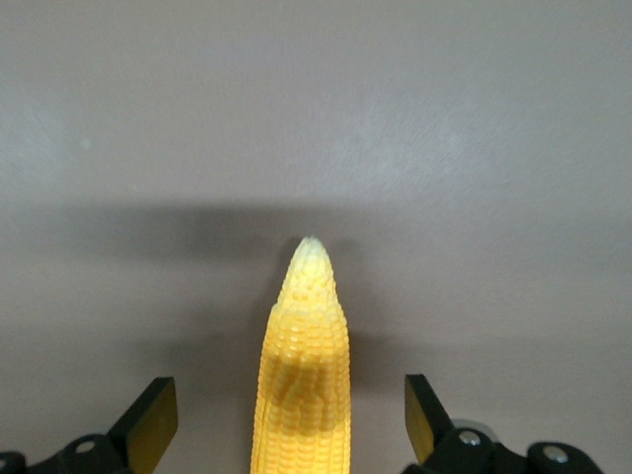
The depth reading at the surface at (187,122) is 196 mm.
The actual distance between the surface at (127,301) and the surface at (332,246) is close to 114 mm.
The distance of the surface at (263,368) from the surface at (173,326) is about 62 mm.
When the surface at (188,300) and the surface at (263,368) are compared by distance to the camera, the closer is the surface at (263,368).
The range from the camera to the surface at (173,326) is 208 mm.
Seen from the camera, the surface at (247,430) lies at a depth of 215 mm.
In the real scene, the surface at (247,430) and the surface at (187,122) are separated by 168 mm, point to point.
